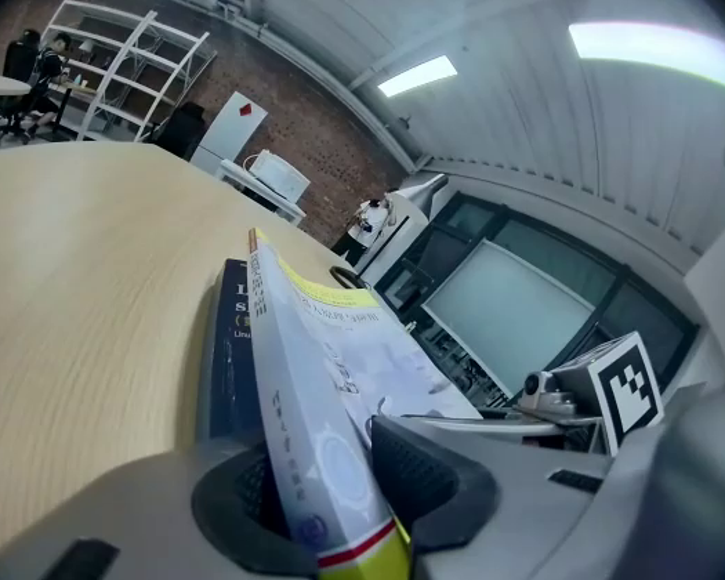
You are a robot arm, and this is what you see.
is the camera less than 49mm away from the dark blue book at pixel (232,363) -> no
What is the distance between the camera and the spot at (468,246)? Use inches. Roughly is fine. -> 104in
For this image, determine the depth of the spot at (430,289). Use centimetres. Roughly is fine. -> 280cm
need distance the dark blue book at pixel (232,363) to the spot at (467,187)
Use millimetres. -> 3639mm
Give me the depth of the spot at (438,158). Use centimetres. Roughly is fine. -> 329cm
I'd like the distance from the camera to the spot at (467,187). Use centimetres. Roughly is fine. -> 291cm
